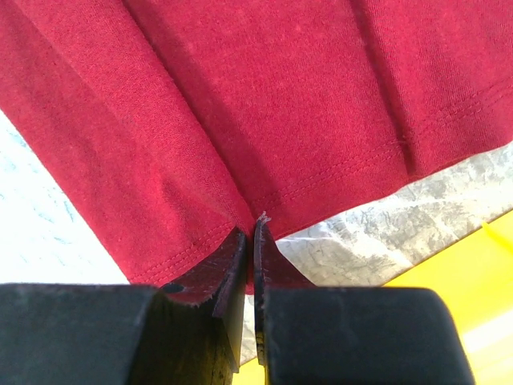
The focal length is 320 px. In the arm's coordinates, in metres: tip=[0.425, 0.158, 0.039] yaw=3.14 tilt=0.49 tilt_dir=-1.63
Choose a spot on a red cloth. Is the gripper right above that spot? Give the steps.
Red cloth: pixel (180, 119)
Spot straight below the gripper: (252, 209)
Gap right in the image ~ -0.031 m
Gap up in the image ~ 0.050 m
Image right, in the arm's axes = (cos(yaw), sin(yaw)) = (cos(3.14), sin(3.14)) = (-1.000, 0.002)
Image up, in the arm's axes = (-sin(yaw), cos(yaw)) = (-0.002, -1.000)
Move = gap right * image right + gap up * image up = -0.031 * (-1.000, 0.002) + 0.050 * (-0.002, -1.000) = (0.031, -0.050) m
Goal = tip + move = (0.425, 0.158) + (0.031, -0.050) = (0.456, 0.108) m
Length of the move = sqrt(0.031**2 + (-0.050)**2) = 0.059 m
Lined up (within 0.02 m)? 0.059 >= 0.02, so no
